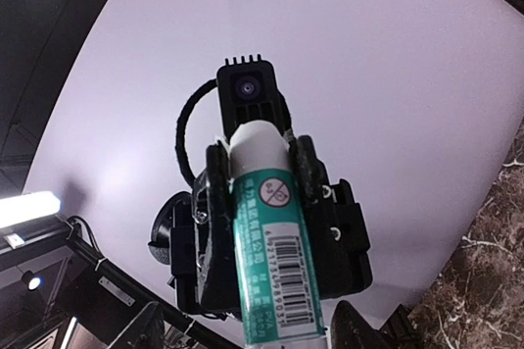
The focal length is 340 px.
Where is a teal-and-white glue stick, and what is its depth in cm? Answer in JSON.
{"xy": [280, 303], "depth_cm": 8.3}
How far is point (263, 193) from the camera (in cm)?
10.3
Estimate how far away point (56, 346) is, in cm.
393.2
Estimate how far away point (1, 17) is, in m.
1.979
